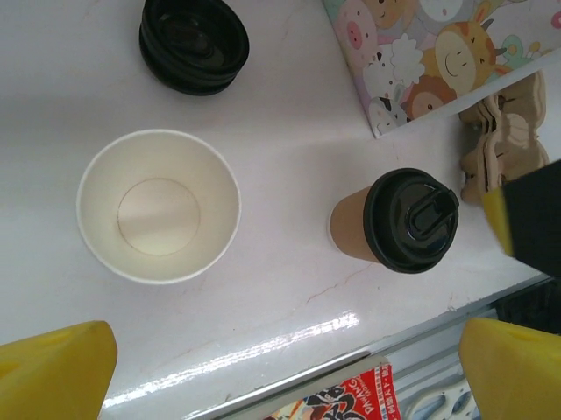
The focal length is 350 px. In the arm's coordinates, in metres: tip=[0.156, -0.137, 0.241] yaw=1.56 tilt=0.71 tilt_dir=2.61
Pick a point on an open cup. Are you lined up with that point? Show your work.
Open cup: at (159, 205)
Spot straight below the gripper: (185, 286)
Offset right in the image ~ -0.025 m
Offset up in the image ~ 0.067 m
Image right, in the arm's axes = (cos(yaw), sin(yaw)) = (cos(1.56), sin(1.56)) = (0.011, 1.000)
Image up, in the arm's axes = (-sin(yaw), cos(yaw)) = (-1.000, 0.011)
Move = offset right * image right + offset up * image up = -0.025 * (0.011, 1.000) + 0.067 * (-1.000, 0.011) = (-0.067, -0.024) m
Goal = tip + move = (0.156, -0.137) + (-0.067, -0.024) = (0.089, -0.161) m
Length of the move = sqrt((-0.067)**2 + (-0.024)**2) = 0.071 m
Lined up (within 0.02 m)? 0.071 >= 0.02, so no
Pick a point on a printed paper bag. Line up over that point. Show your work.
Printed paper bag: at (430, 53)
Spot straight below the gripper: (185, 286)
Offset right in the image ~ 0.184 m
Offset up in the image ~ 0.194 m
Image right, in the arm's axes = (cos(yaw), sin(yaw)) = (cos(1.56), sin(1.56)) = (0.011, 1.000)
Image up, in the arm's axes = (-sin(yaw), cos(yaw)) = (-1.000, 0.011)
Move = offset right * image right + offset up * image up = 0.184 * (0.011, 1.000) + 0.194 * (-1.000, 0.011) = (-0.192, 0.186) m
Goal = tip + move = (0.156, -0.137) + (-0.192, 0.186) = (-0.036, 0.049) m
Length of the move = sqrt((-0.192)**2 + 0.186**2) = 0.267 m
Already lined up (within 0.02 m)? 0.267 >= 0.02, so no
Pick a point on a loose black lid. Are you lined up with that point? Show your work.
Loose black lid: at (194, 44)
Spot straight below the gripper: (185, 286)
Offset right in the image ~ -0.002 m
Offset up in the image ~ 0.209 m
Image right, in the arm's axes = (cos(yaw), sin(yaw)) = (cos(1.56), sin(1.56)) = (0.011, 1.000)
Image up, in the arm's axes = (-sin(yaw), cos(yaw)) = (-1.000, 0.011)
Move = offset right * image right + offset up * image up = -0.002 * (0.011, 1.000) + 0.209 * (-1.000, 0.011) = (-0.209, 0.000) m
Goal = tip + move = (0.156, -0.137) + (-0.209, 0.000) = (-0.053, -0.137) m
Length of the move = sqrt((-0.209)**2 + 0.000**2) = 0.209 m
Lined up (within 0.02 m)? 0.209 >= 0.02, so no
